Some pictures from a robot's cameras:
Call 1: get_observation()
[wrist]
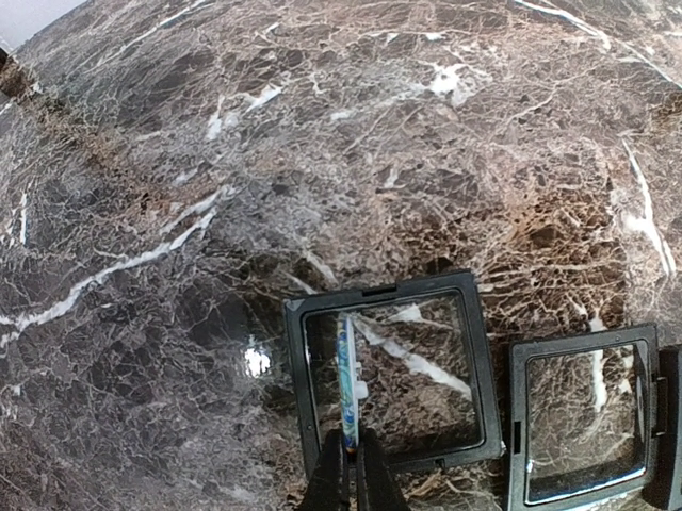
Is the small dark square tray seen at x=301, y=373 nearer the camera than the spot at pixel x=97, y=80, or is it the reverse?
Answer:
small dark square tray seen at x=301, y=373
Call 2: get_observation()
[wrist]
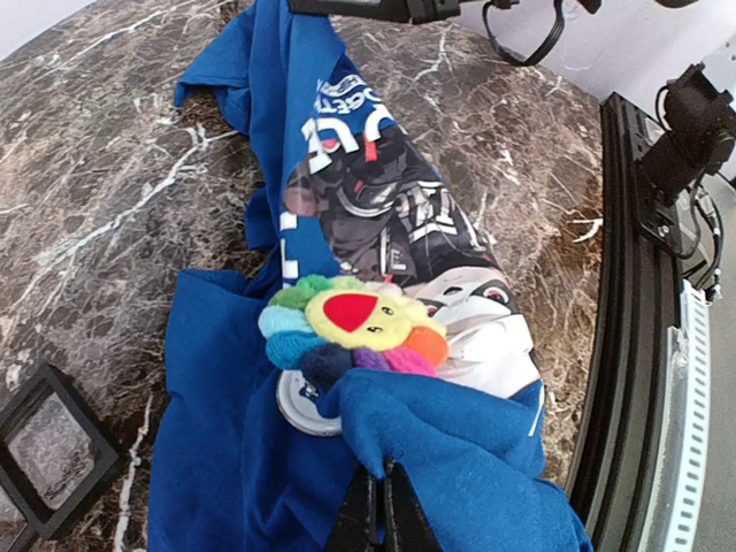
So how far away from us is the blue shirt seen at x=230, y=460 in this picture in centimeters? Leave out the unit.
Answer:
16.0
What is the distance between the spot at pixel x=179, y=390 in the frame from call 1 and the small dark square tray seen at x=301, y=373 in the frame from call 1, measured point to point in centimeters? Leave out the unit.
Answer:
5.7
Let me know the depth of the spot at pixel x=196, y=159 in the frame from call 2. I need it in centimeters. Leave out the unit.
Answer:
26.7
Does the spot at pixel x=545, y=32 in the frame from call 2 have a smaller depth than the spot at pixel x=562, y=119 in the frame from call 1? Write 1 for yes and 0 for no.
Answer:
0
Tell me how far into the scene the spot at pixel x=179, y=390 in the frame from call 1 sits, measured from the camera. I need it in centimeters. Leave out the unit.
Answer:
13.6
